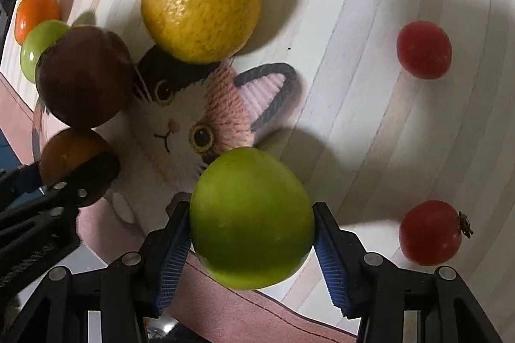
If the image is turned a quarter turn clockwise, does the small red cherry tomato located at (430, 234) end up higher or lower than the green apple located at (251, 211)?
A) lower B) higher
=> A
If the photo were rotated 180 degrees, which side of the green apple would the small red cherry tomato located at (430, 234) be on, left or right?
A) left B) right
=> A
